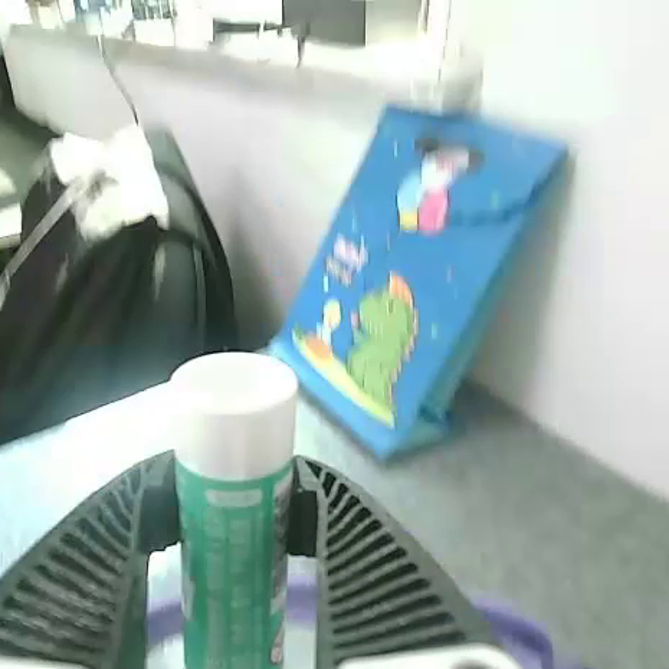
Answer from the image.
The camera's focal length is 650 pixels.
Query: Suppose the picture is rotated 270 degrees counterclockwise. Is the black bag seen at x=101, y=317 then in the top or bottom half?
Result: Top
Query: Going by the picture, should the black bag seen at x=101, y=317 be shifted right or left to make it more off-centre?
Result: Left
